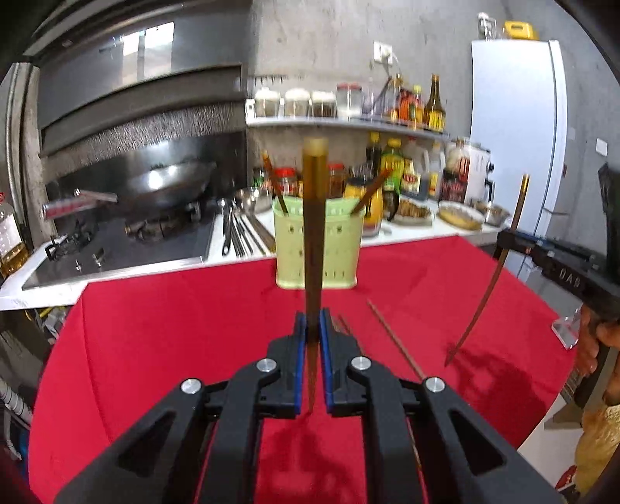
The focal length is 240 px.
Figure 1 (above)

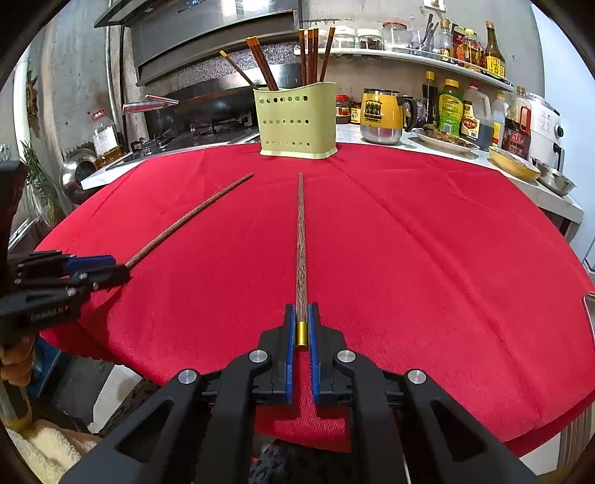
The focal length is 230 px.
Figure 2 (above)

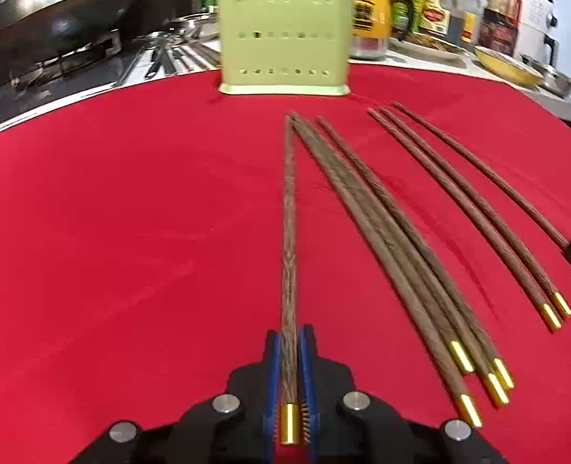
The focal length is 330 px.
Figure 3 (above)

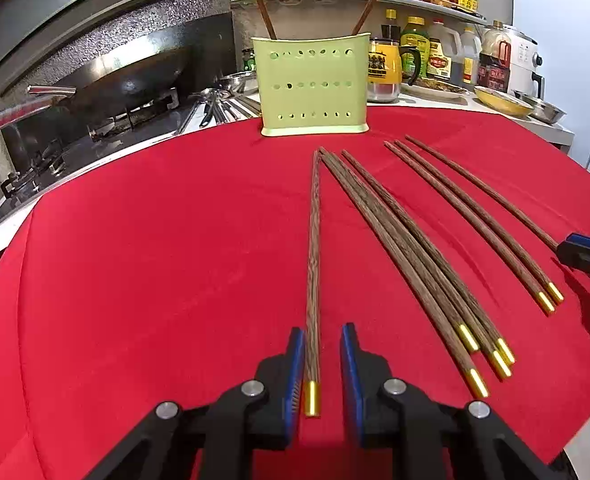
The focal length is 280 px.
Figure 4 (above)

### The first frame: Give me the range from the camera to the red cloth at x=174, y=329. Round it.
Estimated at 0.31 metres.

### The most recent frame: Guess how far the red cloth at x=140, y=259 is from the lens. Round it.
Roughly 0.19 metres from the viewpoint.

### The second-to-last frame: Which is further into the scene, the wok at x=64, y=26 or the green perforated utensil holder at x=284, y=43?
The more distant is the wok.

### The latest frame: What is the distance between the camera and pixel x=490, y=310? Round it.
Around 0.13 metres.

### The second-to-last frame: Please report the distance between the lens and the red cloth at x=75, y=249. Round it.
0.17 metres, roughly.

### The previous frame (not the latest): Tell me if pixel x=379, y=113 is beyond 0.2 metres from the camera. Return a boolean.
true

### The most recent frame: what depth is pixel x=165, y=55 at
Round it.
It's roughly 0.42 metres from the lens.

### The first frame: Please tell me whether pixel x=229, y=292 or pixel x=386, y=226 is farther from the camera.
Pixel x=386, y=226, by depth.

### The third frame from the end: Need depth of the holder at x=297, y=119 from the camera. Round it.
0.34 metres, roughly.

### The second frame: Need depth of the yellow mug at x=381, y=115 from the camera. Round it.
About 0.42 metres from the camera.

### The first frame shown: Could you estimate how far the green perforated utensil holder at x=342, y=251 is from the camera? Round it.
Looks like 0.37 metres.

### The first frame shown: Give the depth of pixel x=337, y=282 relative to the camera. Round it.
It's roughly 0.41 metres from the lens.

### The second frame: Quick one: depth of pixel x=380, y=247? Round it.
About 0.18 metres from the camera.

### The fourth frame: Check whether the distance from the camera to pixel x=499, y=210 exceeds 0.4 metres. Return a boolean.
false

